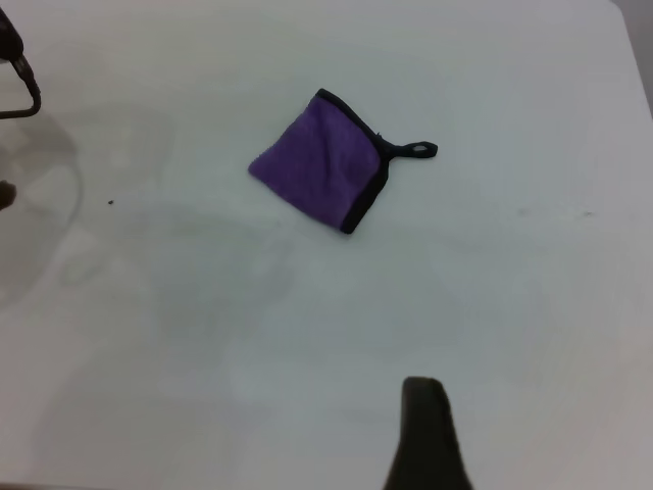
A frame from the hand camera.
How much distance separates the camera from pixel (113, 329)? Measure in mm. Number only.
506
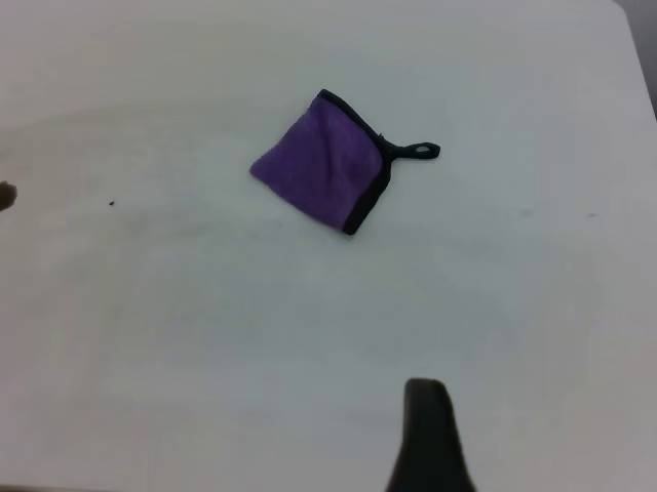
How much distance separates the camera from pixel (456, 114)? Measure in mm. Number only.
632
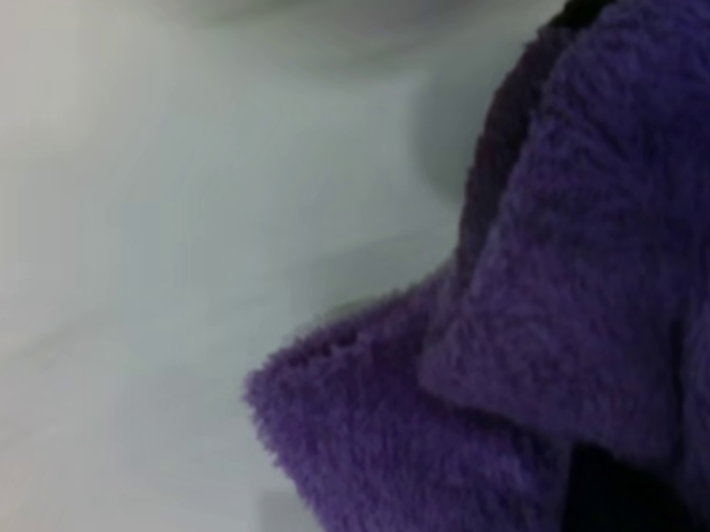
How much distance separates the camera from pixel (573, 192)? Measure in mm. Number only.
98
